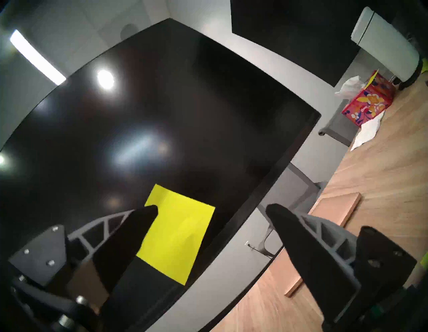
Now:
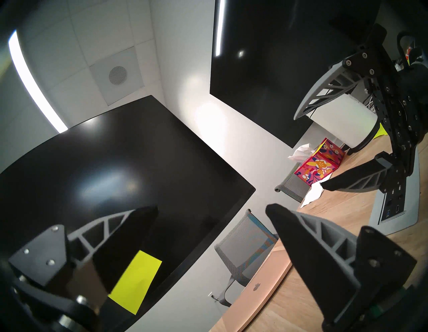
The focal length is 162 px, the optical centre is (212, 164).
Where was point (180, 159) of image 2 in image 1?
[218, 81]
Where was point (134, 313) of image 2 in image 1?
[183, 282]
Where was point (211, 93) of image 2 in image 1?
[234, 32]
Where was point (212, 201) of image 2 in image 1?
[269, 130]
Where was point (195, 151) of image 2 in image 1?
[236, 71]
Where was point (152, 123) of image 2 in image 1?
[176, 45]
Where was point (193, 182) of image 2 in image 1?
[239, 108]
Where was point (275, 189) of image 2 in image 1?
[319, 133]
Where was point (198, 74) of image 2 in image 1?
[215, 14]
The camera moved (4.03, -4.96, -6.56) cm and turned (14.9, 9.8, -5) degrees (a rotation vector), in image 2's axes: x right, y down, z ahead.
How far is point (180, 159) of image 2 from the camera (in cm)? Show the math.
Match in image 1: (218, 81)
Lens distortion: small
Without the rotation = (218, 81) rotated by (-14.9, -9.8, 5) degrees = (196, 128)
Shift in y = 128 − 159 = -31 px
Pixels from centre = 128 − 164 = -36 px
Depth = (focal length × move down − pixels from centre × move ahead) ÷ shift = (162 × (-4.96) − (-36) × (-6.56)) ÷ (-31) = (-803.52 − 236.16) ÷ (-31) = -1039.68 ÷ (-31) = 33.5 cm
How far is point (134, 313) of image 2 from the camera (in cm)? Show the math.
Match in image 1: (183, 282)
Lens distortion: too large to triangulate
Depth ≈ 16.3 cm
